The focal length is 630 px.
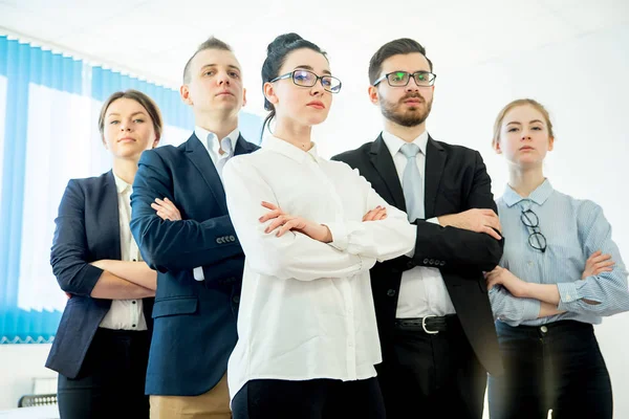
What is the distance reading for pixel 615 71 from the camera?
18.2 feet

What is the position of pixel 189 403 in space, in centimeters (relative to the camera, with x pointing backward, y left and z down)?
(-178, 35, 55)

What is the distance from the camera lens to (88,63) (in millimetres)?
6094

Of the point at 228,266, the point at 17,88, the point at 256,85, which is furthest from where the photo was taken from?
the point at 256,85

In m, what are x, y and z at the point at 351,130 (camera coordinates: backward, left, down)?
(-7.61, -0.45, -0.96)

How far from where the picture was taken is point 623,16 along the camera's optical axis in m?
5.48

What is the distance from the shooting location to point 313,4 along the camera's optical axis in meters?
5.36

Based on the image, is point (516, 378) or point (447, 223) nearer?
point (447, 223)

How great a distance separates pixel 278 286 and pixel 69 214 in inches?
48.0

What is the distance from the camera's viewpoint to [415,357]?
192cm

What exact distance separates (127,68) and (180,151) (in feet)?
15.5

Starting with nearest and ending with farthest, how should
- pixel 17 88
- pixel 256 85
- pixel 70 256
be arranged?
pixel 70 256
pixel 17 88
pixel 256 85

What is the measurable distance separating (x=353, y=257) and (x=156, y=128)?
1471 mm

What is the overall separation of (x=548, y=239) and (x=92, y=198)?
1881 millimetres

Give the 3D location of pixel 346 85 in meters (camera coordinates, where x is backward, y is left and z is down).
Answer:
(-7.32, -0.37, -1.44)

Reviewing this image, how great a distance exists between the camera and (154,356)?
1850mm

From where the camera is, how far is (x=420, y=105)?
2273 mm

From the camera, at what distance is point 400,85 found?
7.44 feet

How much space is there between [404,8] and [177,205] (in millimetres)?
3941

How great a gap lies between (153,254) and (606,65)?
5.09 metres

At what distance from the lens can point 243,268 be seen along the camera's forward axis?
1850mm

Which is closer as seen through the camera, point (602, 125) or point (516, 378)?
point (516, 378)

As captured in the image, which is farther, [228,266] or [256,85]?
[256,85]
